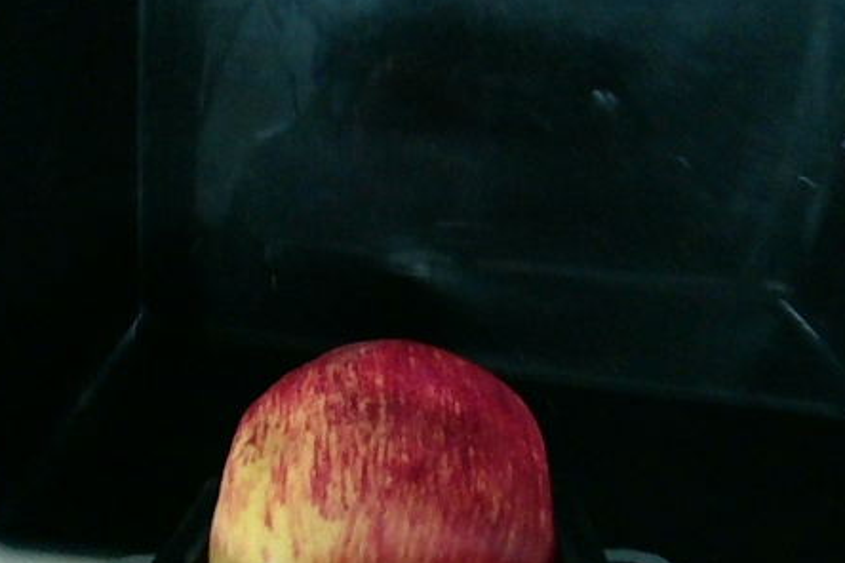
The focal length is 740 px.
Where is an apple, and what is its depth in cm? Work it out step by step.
Pixel: (383, 537)
Edges: (216, 509), (550, 509)
Size in the image = 550 - 216 = 334 px
Real size ~ 5.9 cm
Distance from the camera = focal length * real size / size in the image = 740 * 5.9 / 334 = 13.1 cm
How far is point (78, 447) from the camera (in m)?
0.221
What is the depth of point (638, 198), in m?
0.255
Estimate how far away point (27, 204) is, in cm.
18.7
